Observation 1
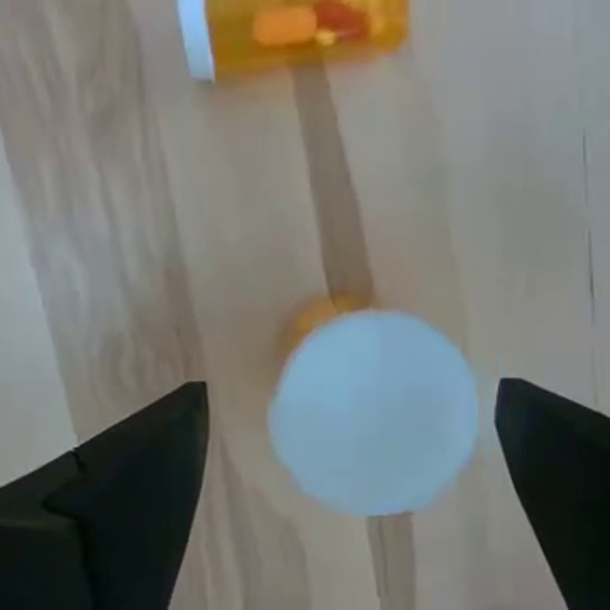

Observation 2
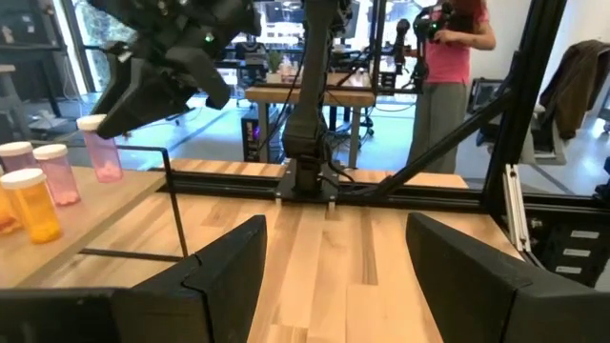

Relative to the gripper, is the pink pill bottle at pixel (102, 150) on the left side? Yep.
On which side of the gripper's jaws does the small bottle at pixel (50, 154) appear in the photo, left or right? Left.
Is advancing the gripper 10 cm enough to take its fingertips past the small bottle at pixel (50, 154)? Nope.
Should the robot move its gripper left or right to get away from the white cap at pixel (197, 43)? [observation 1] Right.
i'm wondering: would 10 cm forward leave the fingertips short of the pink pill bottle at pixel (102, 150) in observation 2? Yep.
